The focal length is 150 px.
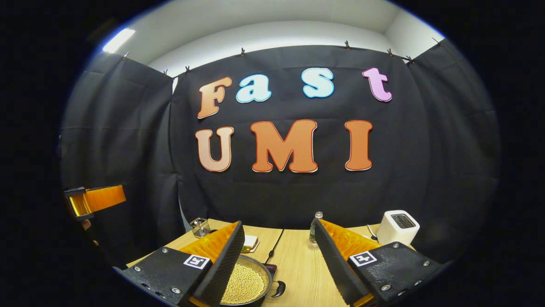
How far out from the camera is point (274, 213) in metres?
0.82

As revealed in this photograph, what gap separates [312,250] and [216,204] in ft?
2.15

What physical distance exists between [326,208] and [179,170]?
0.98m

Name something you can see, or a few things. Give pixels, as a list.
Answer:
- pot (245,282)
- glass jar (200,227)
- bottle (312,236)

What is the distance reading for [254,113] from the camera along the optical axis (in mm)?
838

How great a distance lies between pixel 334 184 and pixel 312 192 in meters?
0.13

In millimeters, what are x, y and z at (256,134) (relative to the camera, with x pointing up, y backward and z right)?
(121, -823, -91)

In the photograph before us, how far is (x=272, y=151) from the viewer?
0.80m

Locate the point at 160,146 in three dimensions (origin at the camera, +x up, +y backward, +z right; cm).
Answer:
(6.3, -80.9, -76.0)

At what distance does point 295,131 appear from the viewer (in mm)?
776

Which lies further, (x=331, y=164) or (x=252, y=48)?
(x=252, y=48)

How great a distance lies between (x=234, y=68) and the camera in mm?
890

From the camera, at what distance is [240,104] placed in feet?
2.81

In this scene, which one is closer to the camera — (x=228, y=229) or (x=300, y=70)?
(x=228, y=229)

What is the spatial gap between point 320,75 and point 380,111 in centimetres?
43.3

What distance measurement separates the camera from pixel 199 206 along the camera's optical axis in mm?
868

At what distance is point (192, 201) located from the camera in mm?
862

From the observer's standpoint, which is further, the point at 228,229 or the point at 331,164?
the point at 331,164
